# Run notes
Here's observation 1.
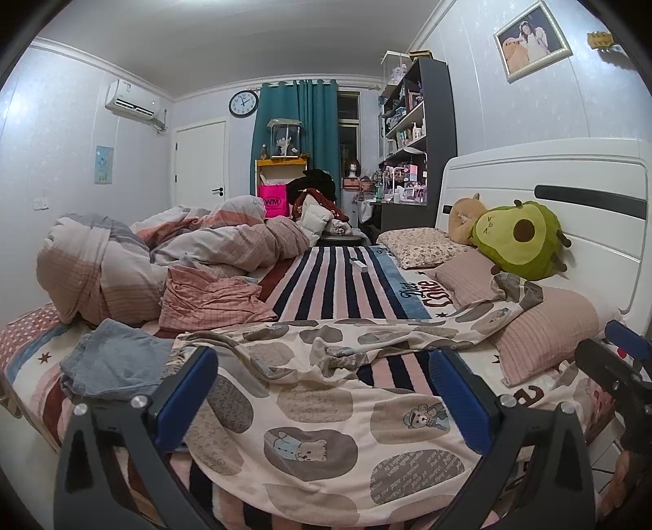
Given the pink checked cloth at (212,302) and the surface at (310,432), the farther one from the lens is the pink checked cloth at (212,302).
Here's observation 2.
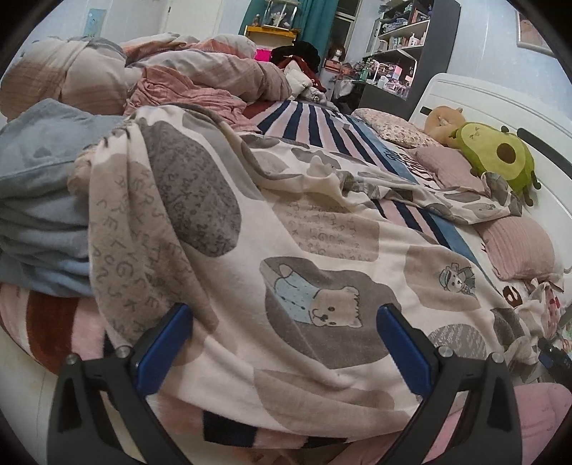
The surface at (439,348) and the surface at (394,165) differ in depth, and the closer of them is the surface at (439,348).
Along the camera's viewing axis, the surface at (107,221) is 75 millimetres out.
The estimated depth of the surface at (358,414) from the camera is 96 millimetres.
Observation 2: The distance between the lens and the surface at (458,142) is 596 millimetres.
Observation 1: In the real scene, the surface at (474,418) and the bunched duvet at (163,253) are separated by 858 millimetres, point to point.
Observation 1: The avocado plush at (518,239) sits 641 millimetres from the camera.
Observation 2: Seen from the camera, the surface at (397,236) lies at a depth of 216 millimetres.
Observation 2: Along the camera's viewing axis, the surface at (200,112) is 184 millimetres out.
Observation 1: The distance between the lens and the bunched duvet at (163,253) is 692 millimetres.
